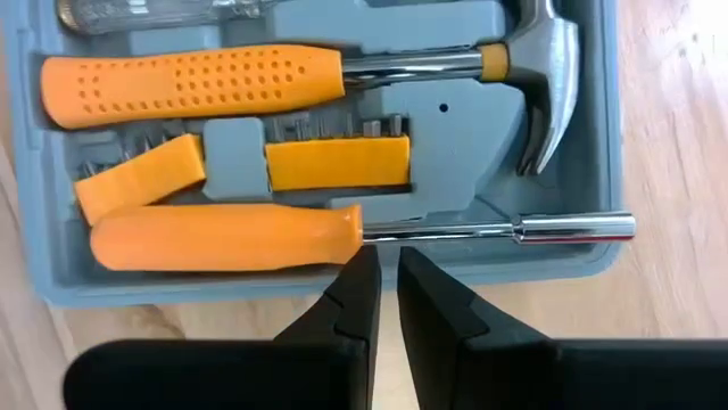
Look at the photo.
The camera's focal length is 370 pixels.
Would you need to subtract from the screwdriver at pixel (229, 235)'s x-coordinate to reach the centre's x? no
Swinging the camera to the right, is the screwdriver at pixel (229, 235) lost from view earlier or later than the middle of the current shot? earlier
